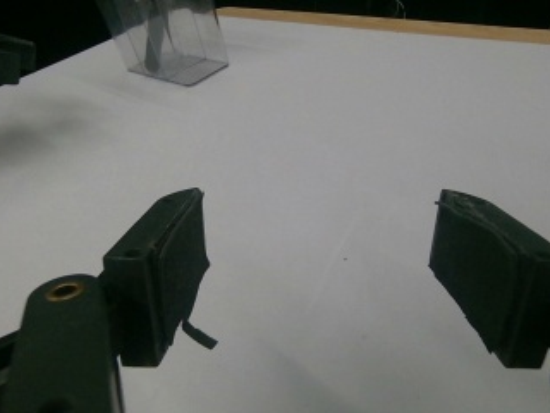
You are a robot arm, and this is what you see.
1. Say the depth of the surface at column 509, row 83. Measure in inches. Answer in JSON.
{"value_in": 11.0}
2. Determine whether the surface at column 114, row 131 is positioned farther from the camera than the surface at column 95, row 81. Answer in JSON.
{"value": false}
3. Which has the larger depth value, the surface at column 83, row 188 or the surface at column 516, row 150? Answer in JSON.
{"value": "surface at column 83, row 188"}
